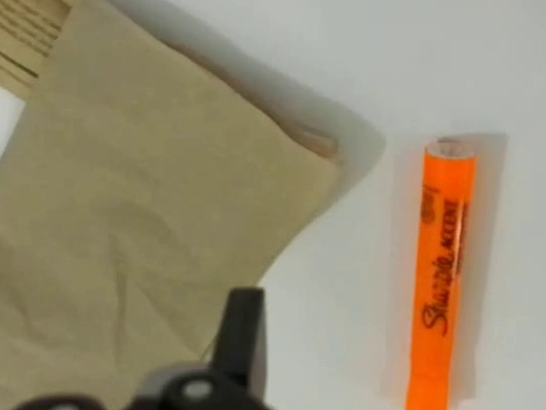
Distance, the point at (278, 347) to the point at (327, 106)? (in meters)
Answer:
0.103
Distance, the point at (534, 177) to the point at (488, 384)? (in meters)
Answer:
0.093
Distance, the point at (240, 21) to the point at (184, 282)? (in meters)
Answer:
0.101
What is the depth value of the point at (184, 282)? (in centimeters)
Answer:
29.3
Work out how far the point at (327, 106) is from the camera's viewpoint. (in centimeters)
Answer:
26.6
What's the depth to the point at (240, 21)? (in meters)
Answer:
0.258
